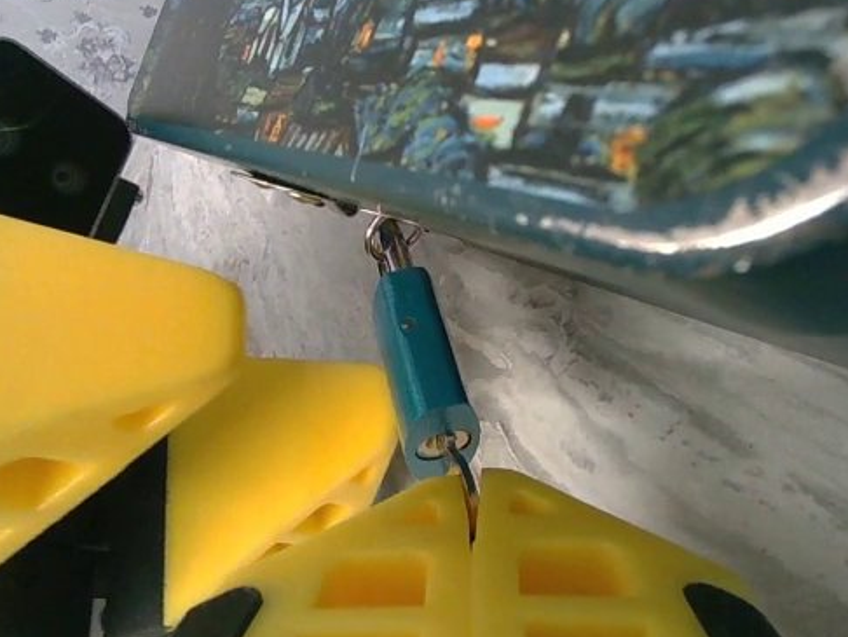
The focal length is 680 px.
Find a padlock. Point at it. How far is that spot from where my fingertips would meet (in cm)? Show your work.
Where the fingertips would meet: at (471, 511), depth ≈ 9.4 cm
Padlock: at (423, 360), depth ≈ 9.6 cm
Ahead = object depth − fingertip depth = 9.6 − 9.4 = 0.2 cm
Right of the fingertips ≈ -0.7 cm
Down from the fingertips ≈ -2.1 cm
Total distance = √(ahead² + right² + down²) = √(0.2² + (-0.7)² + (-2.1)²) = 2.2 cm
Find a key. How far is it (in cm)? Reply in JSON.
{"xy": [470, 494], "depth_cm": 8.5}
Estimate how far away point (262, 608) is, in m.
0.062
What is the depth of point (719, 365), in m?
0.109
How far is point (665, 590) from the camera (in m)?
0.063
